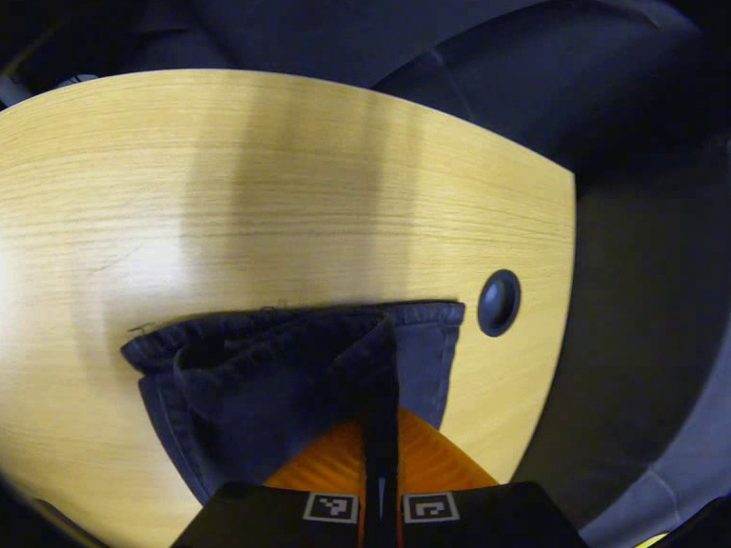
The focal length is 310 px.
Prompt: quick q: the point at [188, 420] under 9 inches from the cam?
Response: Yes.

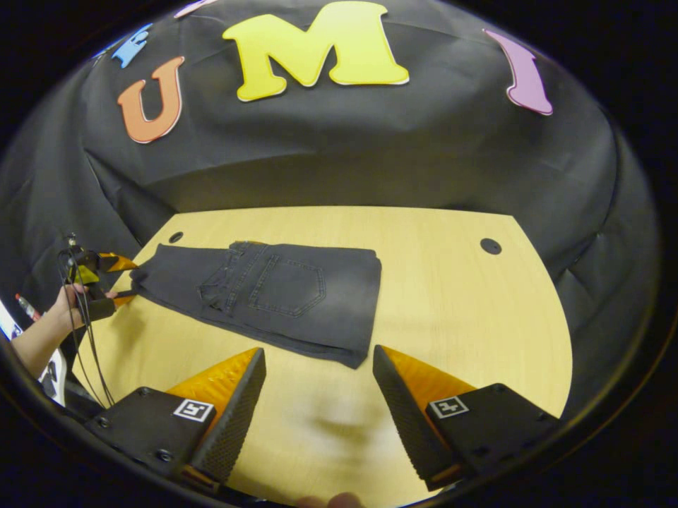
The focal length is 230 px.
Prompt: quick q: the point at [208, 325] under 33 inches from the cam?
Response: Yes.

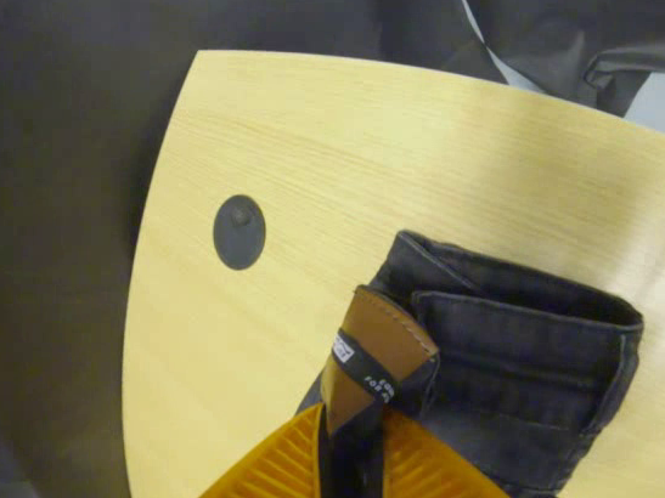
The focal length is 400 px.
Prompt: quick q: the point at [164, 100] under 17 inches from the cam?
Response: Yes.

